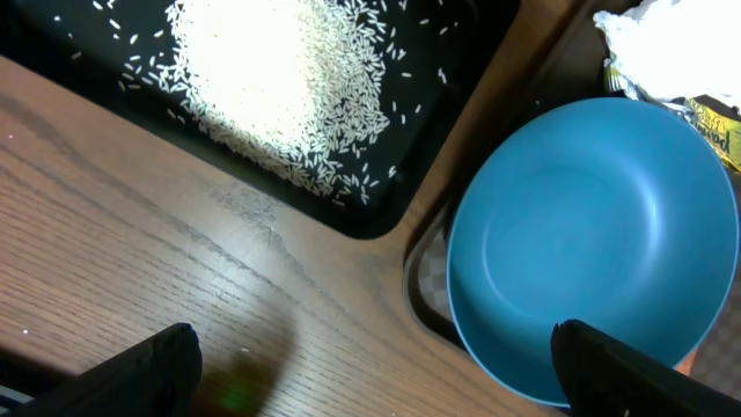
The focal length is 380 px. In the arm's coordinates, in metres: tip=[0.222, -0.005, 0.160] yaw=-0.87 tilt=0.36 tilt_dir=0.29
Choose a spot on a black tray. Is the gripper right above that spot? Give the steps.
Black tray: pixel (37, 44)
Where the gripper would land: (338, 237)
Gap right in the picture ≈ -0.175 m
Gap up in the picture ≈ 0.111 m
Picture right, in the arm's axes = (cos(yaw), sin(yaw)) = (cos(-0.87), sin(-0.87)) = (0.645, -0.764)
Picture up, in the arm's axes = (-sin(yaw), cos(yaw)) = (0.764, 0.645)
Move = gap right · picture right + gap up · picture up = -0.175 · (0.645, -0.764) + 0.111 · (0.764, 0.645) = (-0.028, 0.205) m
New position = tip + move = (0.222, -0.005) + (-0.028, 0.205) = (0.194, 0.200) m
Length of the move = √((-0.028)² + 0.205²) = 0.207 m
Lined up (within 0.02 m)? 0.207 ≥ 0.02, so no
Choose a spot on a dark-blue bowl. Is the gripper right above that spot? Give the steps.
Dark-blue bowl: pixel (595, 232)
Where the gripper would land: (338, 237)
Gap right in the picture ≈ 0.195 m
Gap up in the picture ≈ -0.006 m
Picture right, in the arm's axes = (cos(yaw), sin(yaw)) = (cos(-0.87), sin(-0.87)) = (0.645, -0.764)
Picture up, in the arm's axes = (-sin(yaw), cos(yaw)) = (0.764, 0.645)
Move = gap right · picture right + gap up · picture up = 0.195 · (0.645, -0.764) + (-0.006) · (0.764, 0.645) = (0.121, -0.153) m
New position = tip + move = (0.222, -0.005) + (0.121, -0.153) = (0.343, -0.158) m
Length of the move = √(0.121² + (-0.153)²) = 0.195 m
Lined up (within 0.02 m)? 0.195 ≥ 0.02, so no
